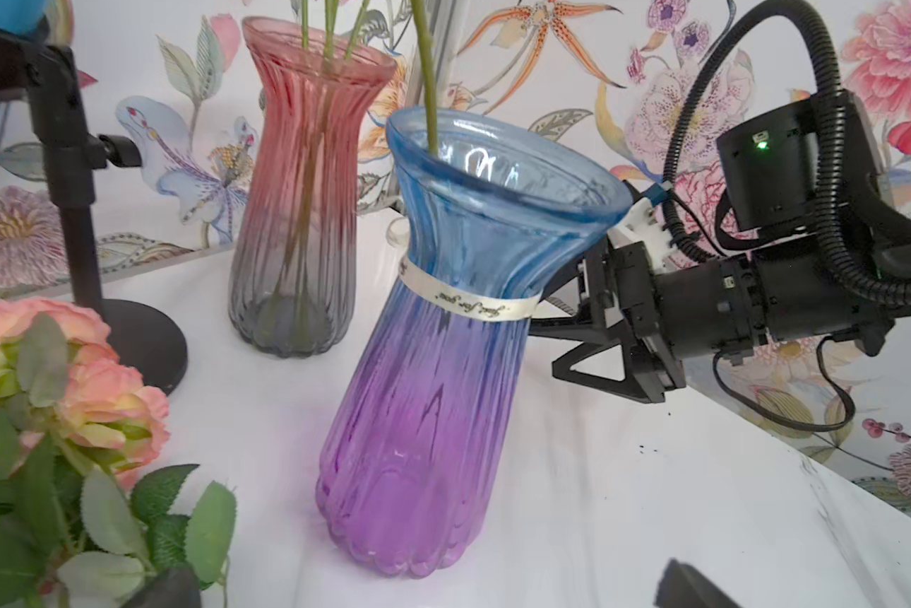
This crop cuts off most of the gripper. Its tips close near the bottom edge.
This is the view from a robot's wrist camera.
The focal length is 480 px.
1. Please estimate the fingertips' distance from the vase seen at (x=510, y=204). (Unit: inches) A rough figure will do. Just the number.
4
